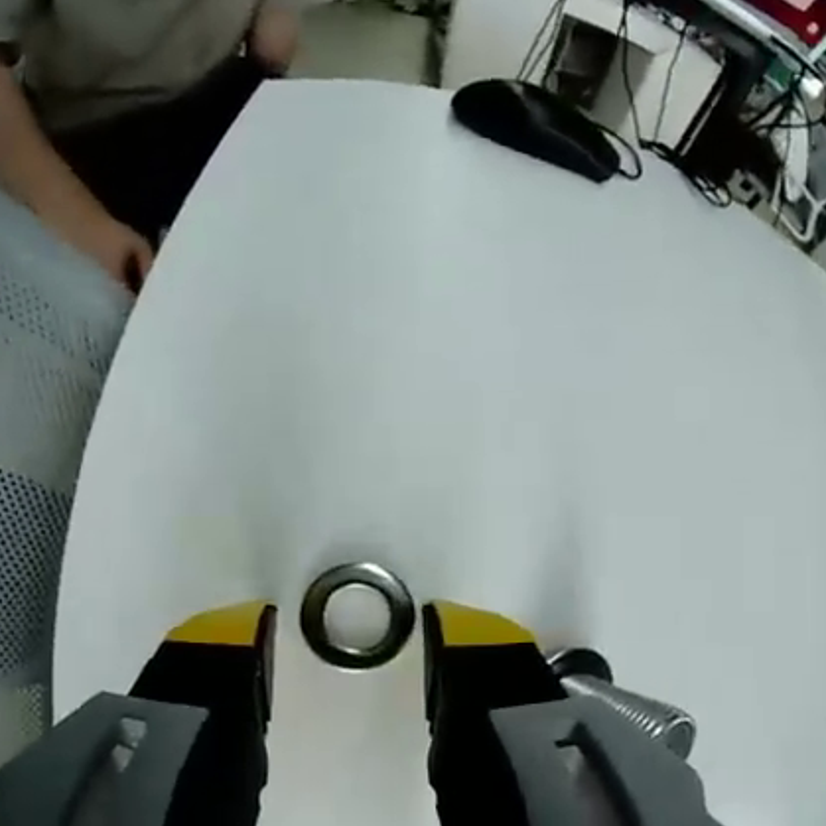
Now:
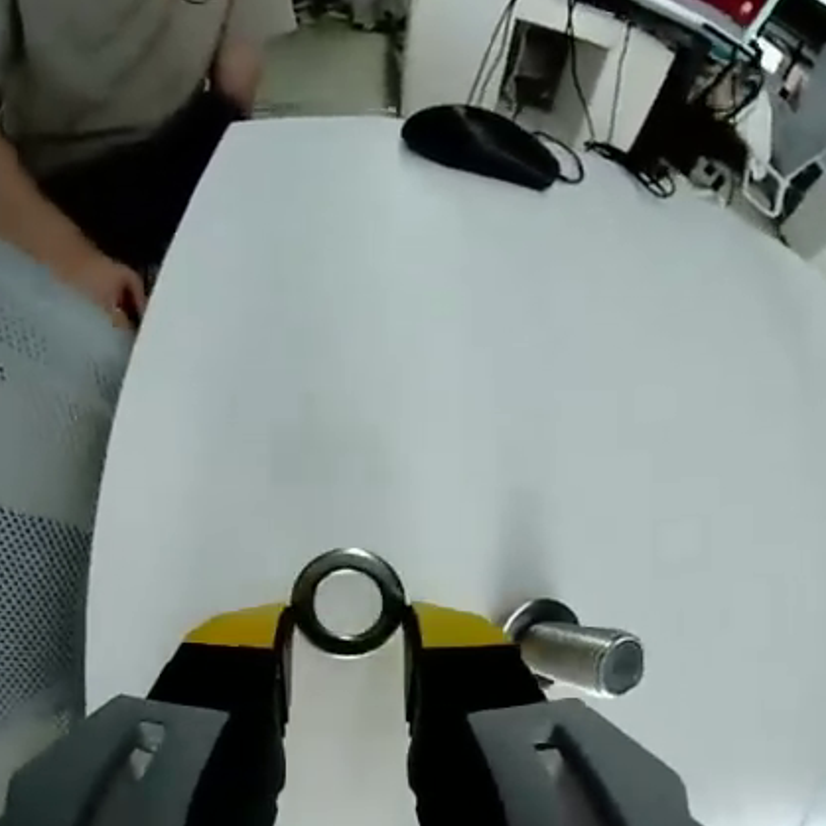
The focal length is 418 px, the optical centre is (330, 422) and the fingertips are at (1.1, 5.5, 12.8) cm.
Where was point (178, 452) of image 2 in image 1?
[171, 435]
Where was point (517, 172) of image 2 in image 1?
[575, 159]
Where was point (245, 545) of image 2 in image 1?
[239, 545]
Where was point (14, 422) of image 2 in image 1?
out of view
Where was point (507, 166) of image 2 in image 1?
[565, 151]
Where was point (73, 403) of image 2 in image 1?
[62, 369]
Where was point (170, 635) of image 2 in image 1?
[151, 632]
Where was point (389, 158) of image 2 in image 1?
[435, 130]
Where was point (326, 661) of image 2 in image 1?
[330, 673]
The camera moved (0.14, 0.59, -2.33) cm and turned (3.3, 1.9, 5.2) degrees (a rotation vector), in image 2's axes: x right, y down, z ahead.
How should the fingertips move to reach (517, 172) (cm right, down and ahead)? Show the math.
Match in image 1: (575, 159)
Lens distortion: too large to triangulate
Estimated depth ≈ 22.3 cm
Right of the camera ≈ 12.5 cm
Down from the camera ≈ -16.8 cm
From the fingertips = (right, down, depth) - fingertips = (12.5, -16.8, 22.3) - (1.1, 5.5, 12.8) = (11.4, -22.3, 9.5) cm
Is that point where the fingertips would close? no
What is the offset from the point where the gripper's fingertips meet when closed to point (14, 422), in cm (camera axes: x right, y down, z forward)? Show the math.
Match in image 1: out of view, so can't triangulate
Estimated depth ≈ 14.8 cm
Right of the camera ≈ -14.2 cm
Down from the camera ≈ 0.0 cm
From the fingertips = (right, down, depth) - fingertips = (-14.2, 0.0, 14.8) - (1.1, 5.5, 12.8) = (-15.3, -5.5, 2.0) cm
Is that point where the fingertips would close? no
